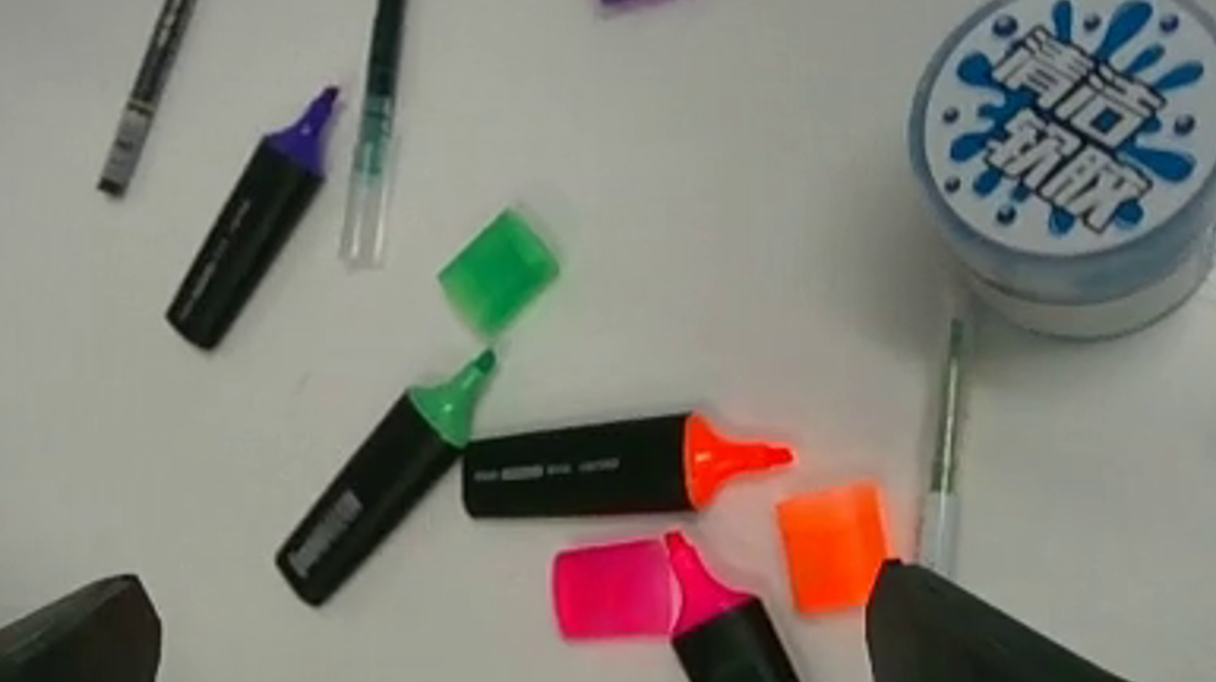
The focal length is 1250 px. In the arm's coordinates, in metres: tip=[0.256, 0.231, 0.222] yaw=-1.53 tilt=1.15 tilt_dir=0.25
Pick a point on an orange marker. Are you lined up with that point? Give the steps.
Orange marker: at (595, 462)
Where the gripper would land if lowered vertically: (866, 665)
Offset right in the image ≈ -0.068 m
Offset up in the image ≈ 0.058 m
Image right, in the arm's axes = (cos(yaw), sin(yaw)) = (cos(-1.53), sin(-1.53)) = (0.041, -0.999)
Image up, in the arm's axes = (-sin(yaw), cos(yaw)) = (0.999, 0.041)
Move = offset right × image right + offset up × image up = -0.068 × (0.041, -0.999) + 0.058 × (0.999, 0.041) = (0.055, 0.070) m
Goal = tip + move = (0.256, 0.231) + (0.055, 0.070) = (0.311, 0.301) m
Distance to move = √(0.055² + 0.070²) = 0.089 m
Lined up (within 0.02 m)? 0.089 ≥ 0.02, so no
